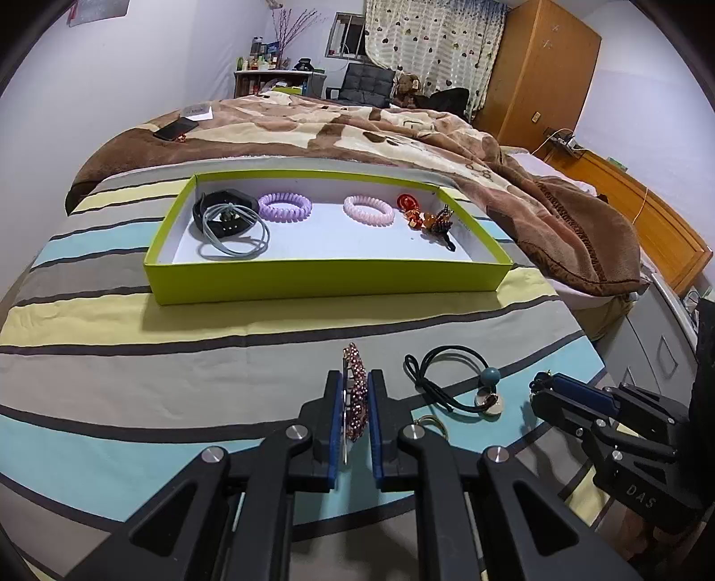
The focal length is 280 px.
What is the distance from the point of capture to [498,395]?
0.495ft

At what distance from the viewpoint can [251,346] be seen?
5.75 inches

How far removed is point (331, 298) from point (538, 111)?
213.3 cm

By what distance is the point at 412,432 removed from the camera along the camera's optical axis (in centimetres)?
7.7

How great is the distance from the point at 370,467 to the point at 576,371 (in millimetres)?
205

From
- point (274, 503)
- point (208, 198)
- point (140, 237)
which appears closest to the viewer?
point (274, 503)

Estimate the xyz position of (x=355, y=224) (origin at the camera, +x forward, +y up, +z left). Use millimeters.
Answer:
(254, 79, -2)

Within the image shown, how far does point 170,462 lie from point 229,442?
34 mm

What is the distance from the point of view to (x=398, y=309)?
0.189 m

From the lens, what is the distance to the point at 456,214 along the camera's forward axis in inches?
10.91

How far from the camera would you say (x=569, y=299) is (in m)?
0.512

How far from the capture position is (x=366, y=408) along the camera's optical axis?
11.4cm

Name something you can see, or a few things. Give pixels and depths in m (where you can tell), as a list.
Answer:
- pink coil hair tie (369, 209)
- brown patterned blanket (358, 130): 0.764 m
- pink beaded hair clip (355, 393): 0.119 m
- purple coil hair tie (285, 207)
- teal bead (490, 377): 0.154 m
- lime-green box (326, 279): 0.170 m

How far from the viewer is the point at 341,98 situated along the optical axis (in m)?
1.911

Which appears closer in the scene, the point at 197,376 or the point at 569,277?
the point at 197,376

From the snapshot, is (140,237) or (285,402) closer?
(285,402)

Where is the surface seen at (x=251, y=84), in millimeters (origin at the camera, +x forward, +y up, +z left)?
(1760, 2032, 927)

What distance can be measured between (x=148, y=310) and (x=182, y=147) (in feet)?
2.000
